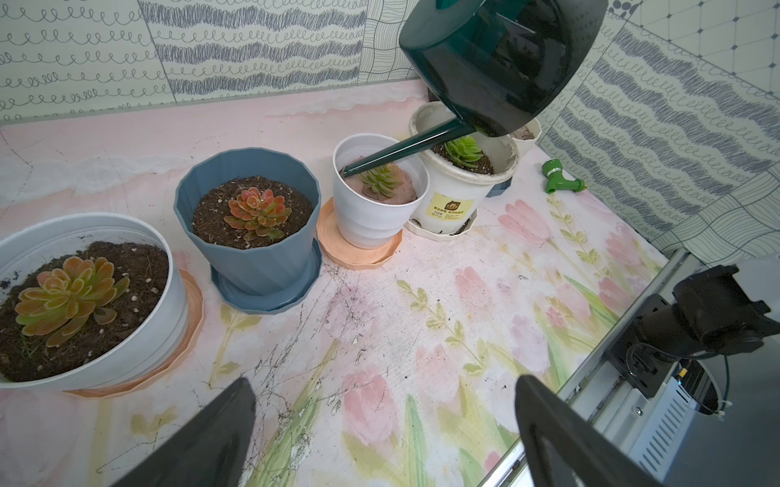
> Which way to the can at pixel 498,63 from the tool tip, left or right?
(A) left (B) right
B
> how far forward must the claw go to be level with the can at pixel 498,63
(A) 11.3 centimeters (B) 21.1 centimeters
B
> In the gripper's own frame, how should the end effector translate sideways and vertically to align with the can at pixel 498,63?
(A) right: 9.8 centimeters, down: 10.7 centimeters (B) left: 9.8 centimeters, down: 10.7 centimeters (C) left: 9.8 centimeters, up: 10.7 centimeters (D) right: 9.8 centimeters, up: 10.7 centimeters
D
